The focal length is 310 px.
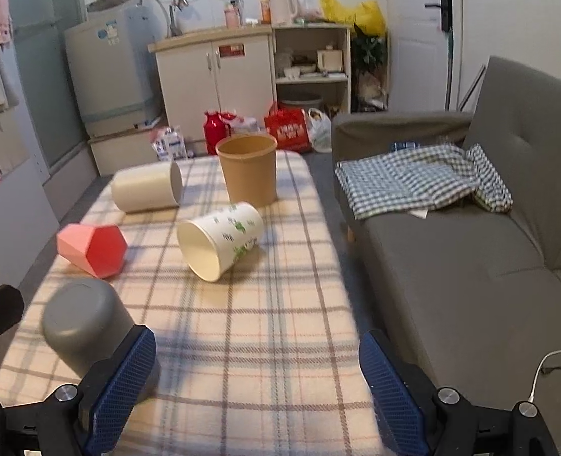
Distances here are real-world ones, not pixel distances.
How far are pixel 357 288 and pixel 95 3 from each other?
2.465 m

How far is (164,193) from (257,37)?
5.164ft

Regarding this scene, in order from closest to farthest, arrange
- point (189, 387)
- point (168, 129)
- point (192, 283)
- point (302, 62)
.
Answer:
point (189, 387) → point (192, 283) → point (168, 129) → point (302, 62)

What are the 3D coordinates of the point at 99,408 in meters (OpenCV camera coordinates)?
(-0.047, 0.047, 0.061)

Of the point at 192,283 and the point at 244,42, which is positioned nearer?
the point at 192,283

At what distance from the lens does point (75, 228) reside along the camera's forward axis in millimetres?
339

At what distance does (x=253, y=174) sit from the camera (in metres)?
0.416

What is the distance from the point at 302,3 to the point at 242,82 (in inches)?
26.49

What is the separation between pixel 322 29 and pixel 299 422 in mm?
2150

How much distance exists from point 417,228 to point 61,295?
736mm

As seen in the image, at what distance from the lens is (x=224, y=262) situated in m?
0.311

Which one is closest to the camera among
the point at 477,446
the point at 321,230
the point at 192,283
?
the point at 477,446

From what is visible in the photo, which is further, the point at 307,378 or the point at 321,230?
the point at 321,230

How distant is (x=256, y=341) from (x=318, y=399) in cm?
8.0

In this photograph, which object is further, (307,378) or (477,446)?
(307,378)

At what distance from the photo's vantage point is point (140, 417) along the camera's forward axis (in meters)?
0.202

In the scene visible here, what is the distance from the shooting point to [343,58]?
1.795 meters

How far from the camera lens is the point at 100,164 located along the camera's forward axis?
185.0 cm

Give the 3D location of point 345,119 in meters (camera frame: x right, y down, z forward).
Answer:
(0.227, -0.373, 1.008)

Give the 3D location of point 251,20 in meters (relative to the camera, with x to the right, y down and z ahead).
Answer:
(-0.162, -1.326, 1.656)

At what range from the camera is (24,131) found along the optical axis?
3.704ft

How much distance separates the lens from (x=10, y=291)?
95mm

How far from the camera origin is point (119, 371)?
3.05 inches
